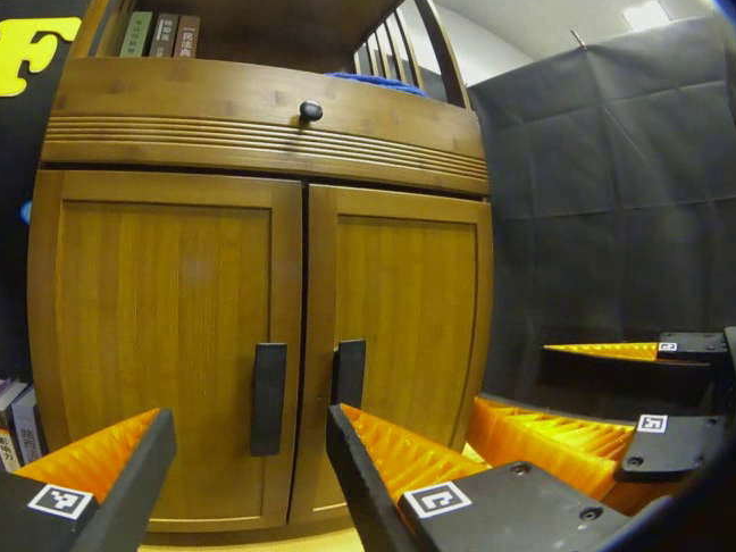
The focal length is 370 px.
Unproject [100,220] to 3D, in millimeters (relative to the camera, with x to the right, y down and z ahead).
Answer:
(-247, -56, 268)

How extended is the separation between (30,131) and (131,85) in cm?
52.7

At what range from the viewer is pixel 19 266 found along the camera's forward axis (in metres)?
0.49

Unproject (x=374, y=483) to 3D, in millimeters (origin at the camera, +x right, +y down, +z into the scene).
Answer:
(8, 73, 98)

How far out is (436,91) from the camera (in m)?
1.06

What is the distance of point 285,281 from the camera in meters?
0.36

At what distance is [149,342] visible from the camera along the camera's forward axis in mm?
302

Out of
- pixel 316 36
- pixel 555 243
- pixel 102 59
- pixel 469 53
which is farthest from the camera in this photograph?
pixel 469 53

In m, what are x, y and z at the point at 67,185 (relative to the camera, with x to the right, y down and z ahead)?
(-0.277, -0.095, 0.245)

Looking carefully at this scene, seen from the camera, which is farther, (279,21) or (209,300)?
(279,21)

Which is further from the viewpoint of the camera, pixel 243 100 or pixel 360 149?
pixel 360 149

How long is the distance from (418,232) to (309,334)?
0.642 feet

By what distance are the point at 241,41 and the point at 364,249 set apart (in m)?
0.72

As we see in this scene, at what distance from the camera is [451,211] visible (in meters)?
0.48

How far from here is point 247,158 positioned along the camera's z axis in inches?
13.09

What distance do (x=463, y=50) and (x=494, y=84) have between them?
89.8 cm

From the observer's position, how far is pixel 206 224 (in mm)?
321

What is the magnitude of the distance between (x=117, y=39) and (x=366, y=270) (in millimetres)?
613

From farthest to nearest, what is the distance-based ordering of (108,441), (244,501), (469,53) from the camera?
(469,53), (244,501), (108,441)

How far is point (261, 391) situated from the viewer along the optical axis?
0.34 metres

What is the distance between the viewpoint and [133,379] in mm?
295

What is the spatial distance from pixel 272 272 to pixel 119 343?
0.577 ft

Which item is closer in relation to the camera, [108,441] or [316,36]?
[108,441]
